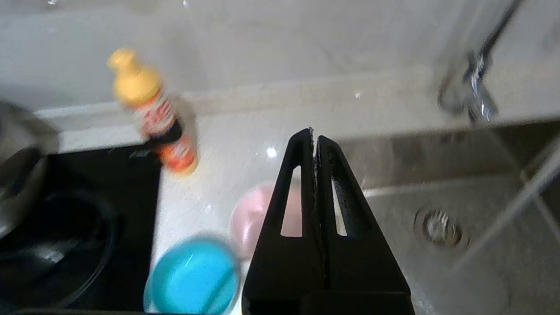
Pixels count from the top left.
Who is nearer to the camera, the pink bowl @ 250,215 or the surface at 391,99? pink bowl @ 250,215
